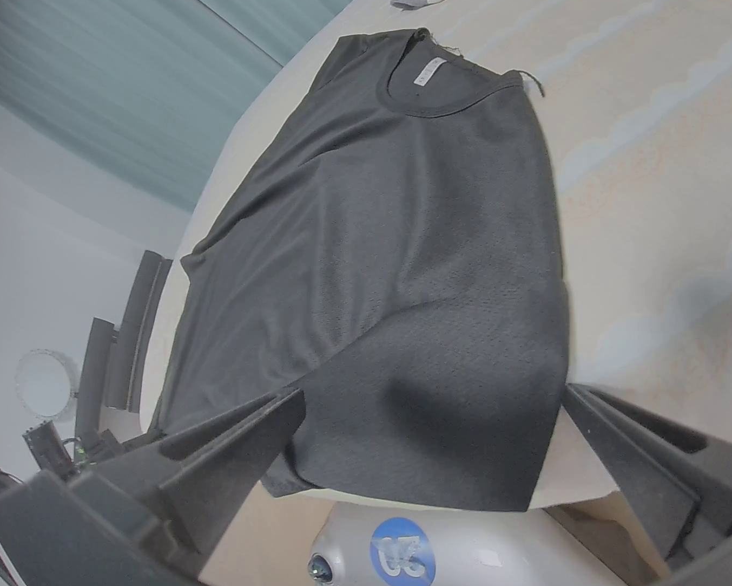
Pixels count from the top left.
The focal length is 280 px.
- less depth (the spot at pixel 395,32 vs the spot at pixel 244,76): spot at pixel 395,32
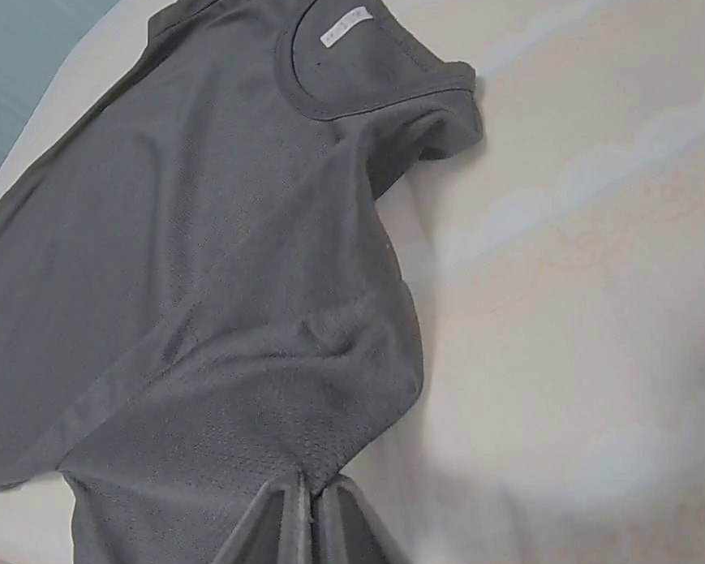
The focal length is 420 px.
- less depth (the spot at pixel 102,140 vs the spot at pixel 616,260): spot at pixel 616,260
